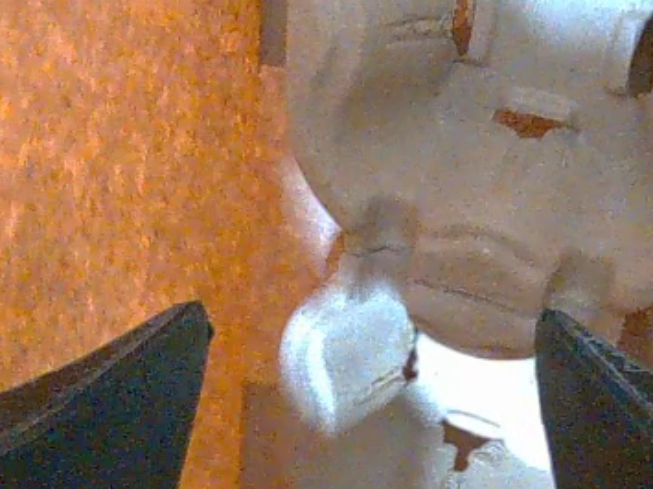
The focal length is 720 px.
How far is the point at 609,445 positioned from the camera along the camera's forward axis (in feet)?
0.314

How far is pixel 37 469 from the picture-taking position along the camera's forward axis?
8.5 cm

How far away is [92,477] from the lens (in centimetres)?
10.0

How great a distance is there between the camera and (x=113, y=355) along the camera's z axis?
0.375 ft

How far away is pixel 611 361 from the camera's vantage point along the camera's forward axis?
0.352ft

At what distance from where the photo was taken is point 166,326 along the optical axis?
0.132 meters

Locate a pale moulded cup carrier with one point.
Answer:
(549, 32)

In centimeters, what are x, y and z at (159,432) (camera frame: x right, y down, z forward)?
(-2.8, 3.2, 12.5)

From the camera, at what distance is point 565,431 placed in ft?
0.398

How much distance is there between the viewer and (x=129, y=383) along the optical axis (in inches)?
4.42
